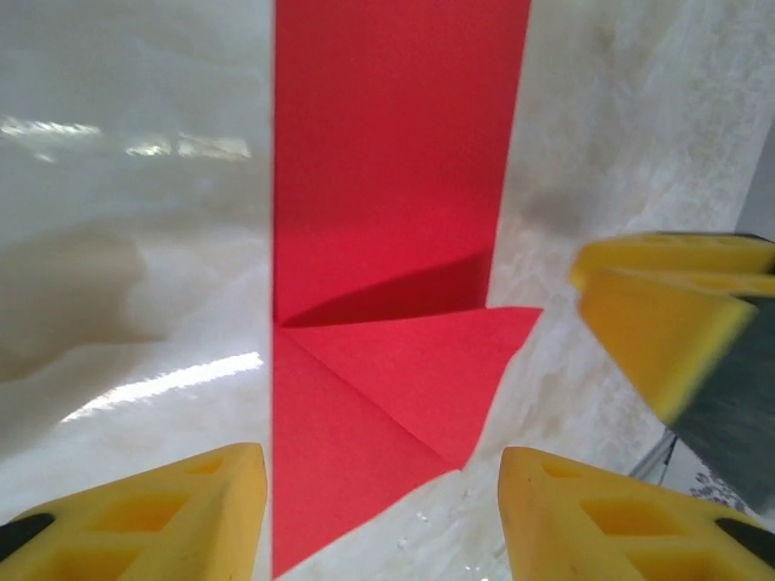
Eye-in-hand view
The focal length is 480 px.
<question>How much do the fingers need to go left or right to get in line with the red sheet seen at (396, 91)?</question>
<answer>Right: 0.003 metres</answer>
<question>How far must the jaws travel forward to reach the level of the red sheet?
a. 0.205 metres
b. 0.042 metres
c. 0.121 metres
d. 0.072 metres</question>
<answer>d. 0.072 metres</answer>
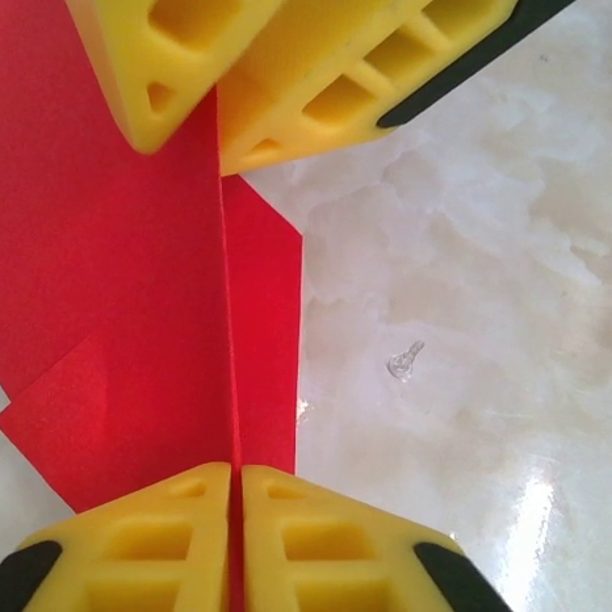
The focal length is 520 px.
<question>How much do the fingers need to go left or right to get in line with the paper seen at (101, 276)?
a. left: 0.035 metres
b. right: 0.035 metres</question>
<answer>a. left: 0.035 metres</answer>
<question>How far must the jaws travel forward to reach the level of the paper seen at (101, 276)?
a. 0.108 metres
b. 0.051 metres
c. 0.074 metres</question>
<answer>b. 0.051 metres</answer>
